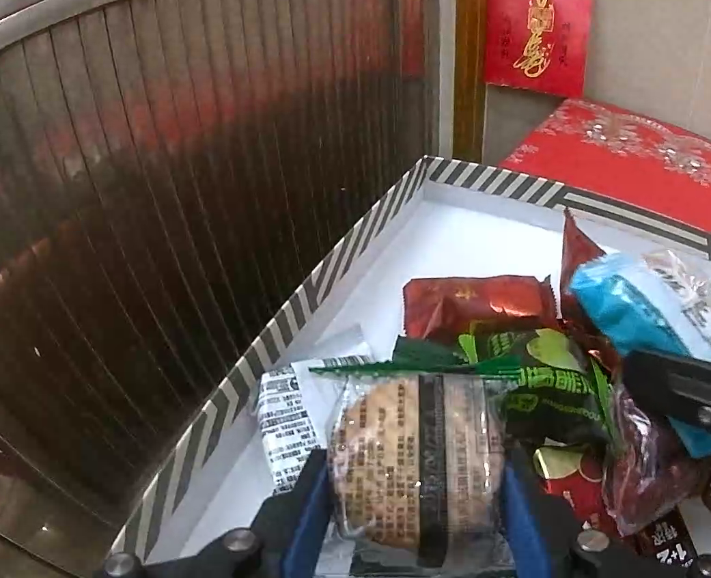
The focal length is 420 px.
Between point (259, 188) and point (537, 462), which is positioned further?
point (259, 188)

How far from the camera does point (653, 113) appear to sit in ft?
1.74

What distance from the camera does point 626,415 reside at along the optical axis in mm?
109

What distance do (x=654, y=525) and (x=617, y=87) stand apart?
702mm

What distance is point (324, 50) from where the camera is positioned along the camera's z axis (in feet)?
1.40

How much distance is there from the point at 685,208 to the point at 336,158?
40.3cm

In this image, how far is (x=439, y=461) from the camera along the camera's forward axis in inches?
3.92

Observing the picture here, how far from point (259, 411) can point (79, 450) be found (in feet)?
0.89

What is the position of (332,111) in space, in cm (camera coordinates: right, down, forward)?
(-3.3, -21.6, 47.9)

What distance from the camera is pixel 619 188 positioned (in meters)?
0.32

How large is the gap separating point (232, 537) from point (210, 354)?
377 millimetres

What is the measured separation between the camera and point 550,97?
627mm

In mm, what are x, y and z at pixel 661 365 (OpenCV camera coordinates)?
(86, 19, 94)

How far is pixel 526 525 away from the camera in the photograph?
7.4cm

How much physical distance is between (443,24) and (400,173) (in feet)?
0.89

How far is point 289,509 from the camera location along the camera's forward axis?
0.08 metres

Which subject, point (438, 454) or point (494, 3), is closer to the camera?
point (438, 454)

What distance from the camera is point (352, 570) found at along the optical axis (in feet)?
0.32

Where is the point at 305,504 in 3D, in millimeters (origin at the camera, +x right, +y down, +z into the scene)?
(-13, 48, 86)

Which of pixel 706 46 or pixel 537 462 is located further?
pixel 706 46

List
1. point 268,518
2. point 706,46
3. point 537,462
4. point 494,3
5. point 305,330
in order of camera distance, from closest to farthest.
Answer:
point 268,518, point 537,462, point 305,330, point 706,46, point 494,3

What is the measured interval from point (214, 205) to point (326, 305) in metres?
0.23

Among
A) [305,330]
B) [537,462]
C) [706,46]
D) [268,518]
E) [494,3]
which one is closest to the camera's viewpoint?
[268,518]
